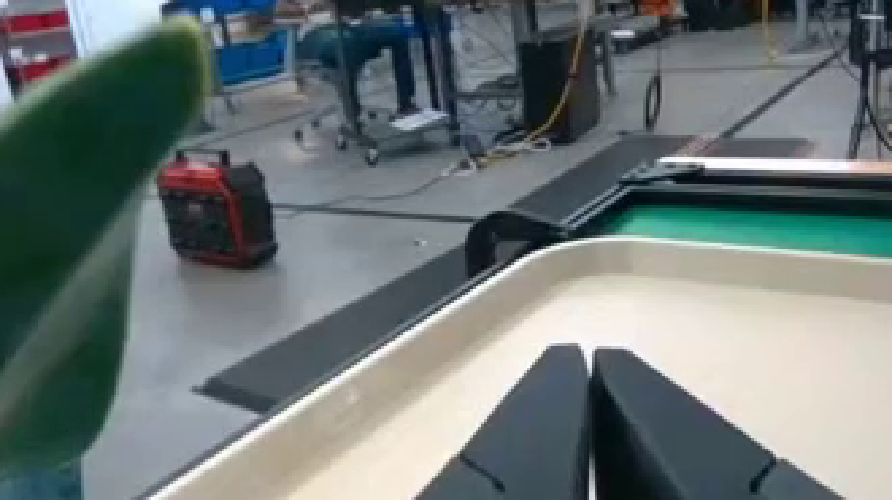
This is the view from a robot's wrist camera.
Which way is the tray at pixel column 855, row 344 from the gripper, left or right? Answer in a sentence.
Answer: Aligning the TCP with the tray at pixel column 855, row 344 requires a shift to the right.
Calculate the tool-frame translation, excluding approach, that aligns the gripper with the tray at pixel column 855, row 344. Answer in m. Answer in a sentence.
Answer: The in-plane displacement from the gripper axis to the tray at pixel column 855, row 344 amounts to 0.179m to the right and 0.168m down.
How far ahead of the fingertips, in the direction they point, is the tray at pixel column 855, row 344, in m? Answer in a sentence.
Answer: The approach-axis offset between the TCP and the tray at pixel column 855, row 344 is 0.336m.
